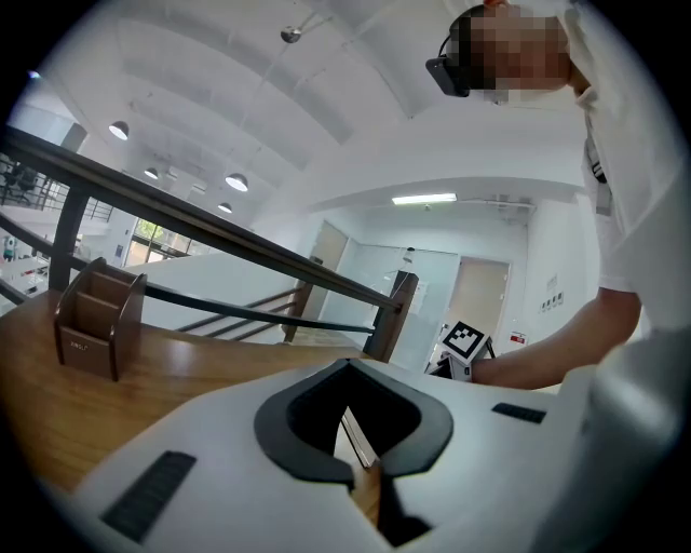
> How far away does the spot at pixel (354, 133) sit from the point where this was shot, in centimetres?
250.1 cm
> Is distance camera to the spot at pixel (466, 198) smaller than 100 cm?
No
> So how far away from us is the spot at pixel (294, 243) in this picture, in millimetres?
3203 mm
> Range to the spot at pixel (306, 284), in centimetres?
218.7 cm
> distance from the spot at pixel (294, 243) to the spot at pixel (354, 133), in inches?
98.0 in
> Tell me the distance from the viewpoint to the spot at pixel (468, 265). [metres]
2.647 m
